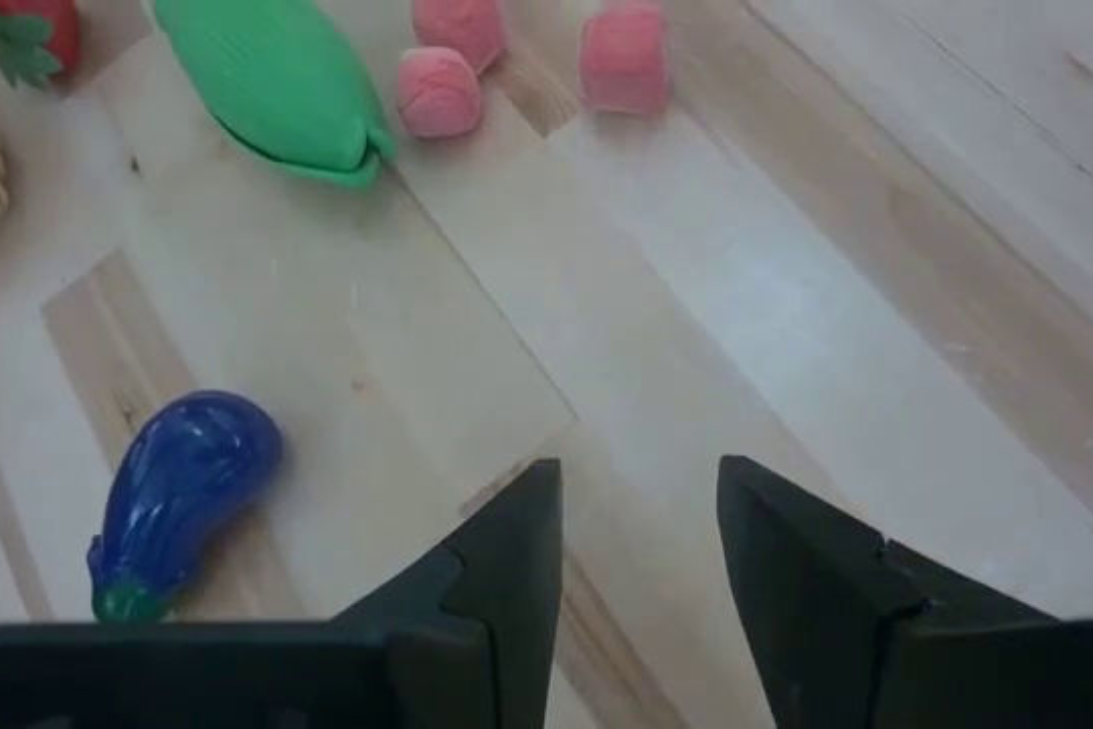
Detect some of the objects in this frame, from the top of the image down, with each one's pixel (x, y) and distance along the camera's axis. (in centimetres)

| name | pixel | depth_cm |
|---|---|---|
| pink block | [622, 59] | 18.6 |
| green toy corn | [278, 77] | 18.9 |
| pink block | [438, 90] | 19.7 |
| blue toy eggplant | [205, 456] | 18.0 |

